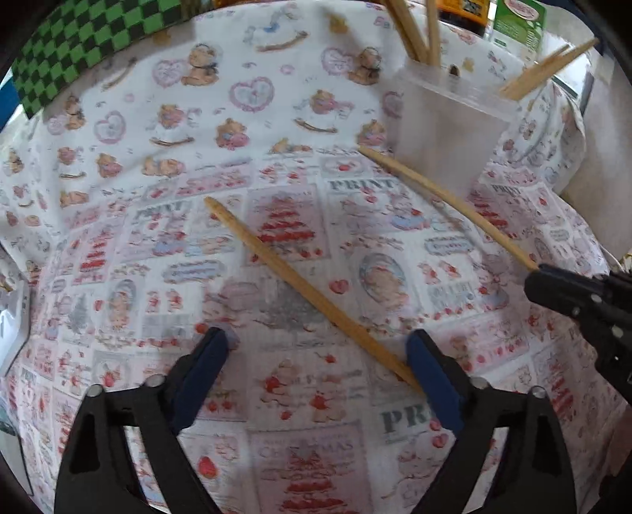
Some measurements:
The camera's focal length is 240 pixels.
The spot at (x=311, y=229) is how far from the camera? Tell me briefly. About 6.2 inches from the camera.
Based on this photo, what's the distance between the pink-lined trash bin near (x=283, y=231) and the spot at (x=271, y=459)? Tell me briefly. This image doesn't seem to have a pink-lined trash bin in it.
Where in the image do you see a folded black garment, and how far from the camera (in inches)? I can't answer that: there isn't a folded black garment in the photo.
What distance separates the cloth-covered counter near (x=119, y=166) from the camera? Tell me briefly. Its depth is about 6.5 inches.
